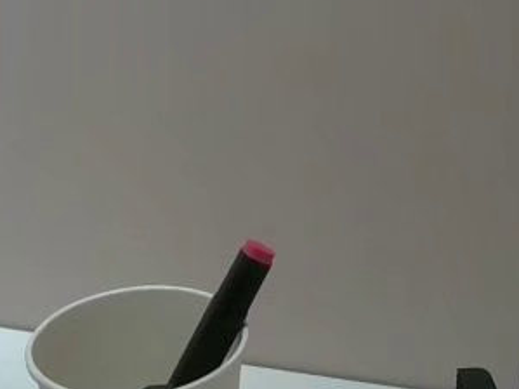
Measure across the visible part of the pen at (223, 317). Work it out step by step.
Real size ≈ 1.7 cm
Opposite edges: (205, 308), (242, 327)
Apparent size = √((242 - 205)² + (327 - 308)²) = 42 px
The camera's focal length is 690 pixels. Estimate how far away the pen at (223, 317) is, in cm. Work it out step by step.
Depth = focal length × real size / apparent size = 690 × 1.7 / 42 = 27.9 cm
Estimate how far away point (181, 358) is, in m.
0.286
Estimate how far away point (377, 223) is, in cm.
39.9
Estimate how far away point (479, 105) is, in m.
0.360
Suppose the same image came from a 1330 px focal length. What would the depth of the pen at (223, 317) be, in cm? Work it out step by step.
Depth = focal length × real size / apparent size = 1330 × 1.7 / 42 = 53.8 cm
